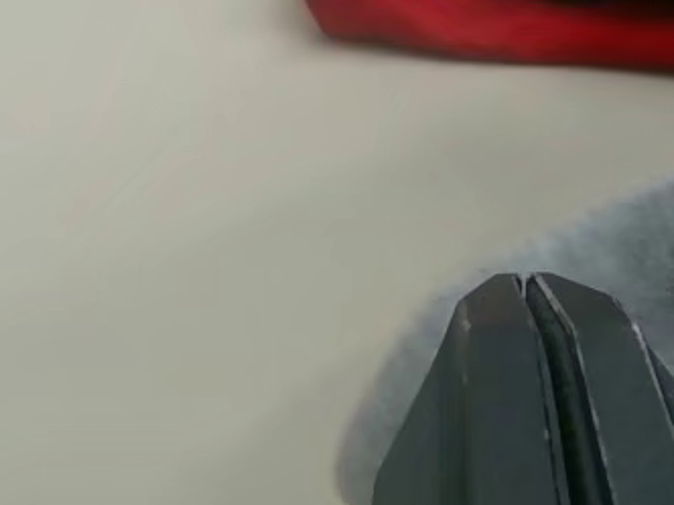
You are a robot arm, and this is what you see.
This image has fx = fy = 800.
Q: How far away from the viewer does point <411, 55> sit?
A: Close to 29.6 centimetres.
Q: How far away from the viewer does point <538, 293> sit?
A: Close to 8.3 centimetres.
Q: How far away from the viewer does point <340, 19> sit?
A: Close to 30.7 centimetres.
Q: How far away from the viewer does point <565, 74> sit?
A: Close to 28.6 centimetres.
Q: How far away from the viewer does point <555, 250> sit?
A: Close to 11.9 centimetres.
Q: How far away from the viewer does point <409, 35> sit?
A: Close to 29.8 centimetres.
